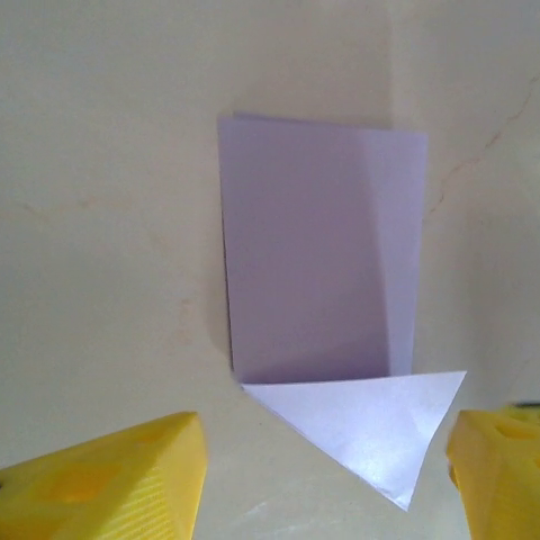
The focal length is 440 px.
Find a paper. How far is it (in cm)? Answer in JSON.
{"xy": [324, 197], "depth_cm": 17.8}
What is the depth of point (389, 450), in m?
0.228
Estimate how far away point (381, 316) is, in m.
0.210
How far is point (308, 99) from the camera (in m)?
0.167
